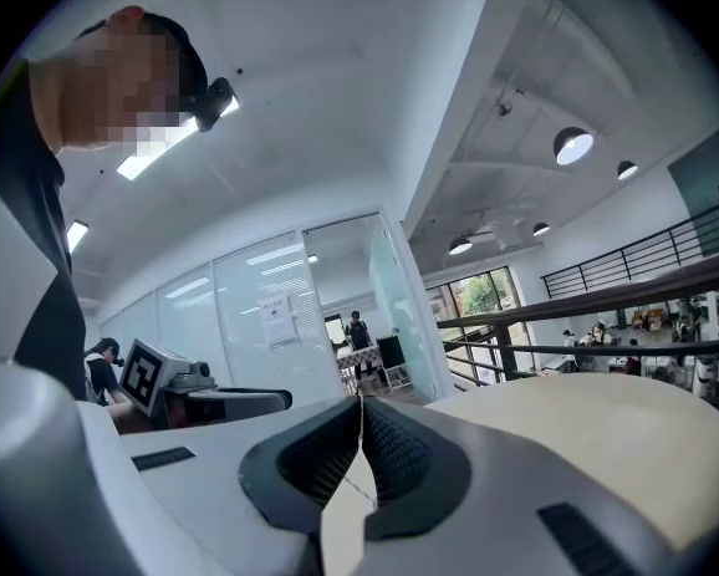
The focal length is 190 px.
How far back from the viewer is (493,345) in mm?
1088

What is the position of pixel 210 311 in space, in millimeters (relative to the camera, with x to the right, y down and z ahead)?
(-1543, 226, 1656)

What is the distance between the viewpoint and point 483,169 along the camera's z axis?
2.788 m

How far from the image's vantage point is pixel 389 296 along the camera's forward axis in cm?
231.4

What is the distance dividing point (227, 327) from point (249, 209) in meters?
1.309

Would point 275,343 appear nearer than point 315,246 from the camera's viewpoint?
Yes

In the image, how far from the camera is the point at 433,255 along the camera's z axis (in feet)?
13.661

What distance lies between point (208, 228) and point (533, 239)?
23.284 ft

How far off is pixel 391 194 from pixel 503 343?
5.742 feet

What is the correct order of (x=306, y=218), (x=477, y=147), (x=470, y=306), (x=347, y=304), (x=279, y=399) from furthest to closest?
1. (x=470, y=306)
2. (x=347, y=304)
3. (x=477, y=147)
4. (x=306, y=218)
5. (x=279, y=399)

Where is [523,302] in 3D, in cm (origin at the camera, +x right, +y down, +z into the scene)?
(474.2, 37.6, 438.3)

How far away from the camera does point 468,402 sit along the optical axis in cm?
55.1

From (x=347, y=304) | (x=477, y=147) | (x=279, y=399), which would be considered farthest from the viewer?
(x=347, y=304)

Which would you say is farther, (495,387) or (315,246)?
(315,246)

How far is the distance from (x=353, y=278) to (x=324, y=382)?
2721mm

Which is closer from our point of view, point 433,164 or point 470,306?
point 433,164

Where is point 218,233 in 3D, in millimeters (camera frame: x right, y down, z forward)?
(-1616, -644, 1846)

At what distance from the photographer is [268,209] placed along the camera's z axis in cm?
189.1

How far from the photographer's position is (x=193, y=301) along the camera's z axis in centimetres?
167.7

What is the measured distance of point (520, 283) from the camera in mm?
4485

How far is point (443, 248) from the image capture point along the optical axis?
4181mm

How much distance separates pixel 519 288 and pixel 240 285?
6.475 m

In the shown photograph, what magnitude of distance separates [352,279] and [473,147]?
3328 millimetres
